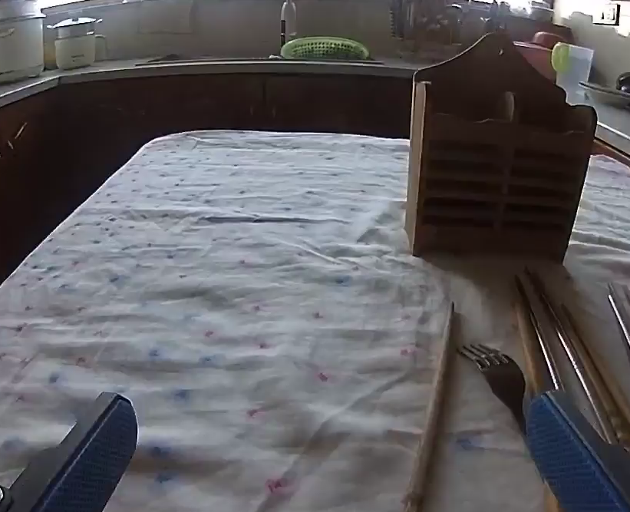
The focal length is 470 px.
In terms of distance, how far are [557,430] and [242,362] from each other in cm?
22.1

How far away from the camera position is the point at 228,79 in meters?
1.482

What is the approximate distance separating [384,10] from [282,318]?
6.392 feet

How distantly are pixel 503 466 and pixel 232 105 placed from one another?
1.492 metres

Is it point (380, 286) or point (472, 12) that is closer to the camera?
point (380, 286)

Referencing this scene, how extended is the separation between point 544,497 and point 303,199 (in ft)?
1.321

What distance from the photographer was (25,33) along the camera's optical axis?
1366mm

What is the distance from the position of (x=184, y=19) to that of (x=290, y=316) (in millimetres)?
2040

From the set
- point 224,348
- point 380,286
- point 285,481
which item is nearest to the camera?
point 285,481

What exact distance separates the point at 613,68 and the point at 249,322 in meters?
1.972

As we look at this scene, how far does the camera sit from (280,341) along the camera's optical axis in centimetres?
30.4

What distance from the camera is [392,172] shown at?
62.1 centimetres

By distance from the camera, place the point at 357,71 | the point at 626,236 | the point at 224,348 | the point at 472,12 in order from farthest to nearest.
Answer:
the point at 472,12
the point at 357,71
the point at 626,236
the point at 224,348

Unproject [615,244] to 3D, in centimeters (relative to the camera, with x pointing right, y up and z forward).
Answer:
(33.2, 1.3, 45.0)

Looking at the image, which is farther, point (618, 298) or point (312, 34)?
point (312, 34)

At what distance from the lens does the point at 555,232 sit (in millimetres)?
404

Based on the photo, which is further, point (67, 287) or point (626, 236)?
point (626, 236)

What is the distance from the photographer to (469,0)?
1851mm

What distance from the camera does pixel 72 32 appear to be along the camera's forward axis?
1.576 metres

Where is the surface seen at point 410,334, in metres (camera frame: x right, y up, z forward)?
(0.065, -0.053, 0.316)

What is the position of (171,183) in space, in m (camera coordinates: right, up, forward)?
(-0.180, 0.091, 0.571)

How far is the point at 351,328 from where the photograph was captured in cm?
32.2

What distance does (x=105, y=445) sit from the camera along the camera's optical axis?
8.9 centimetres
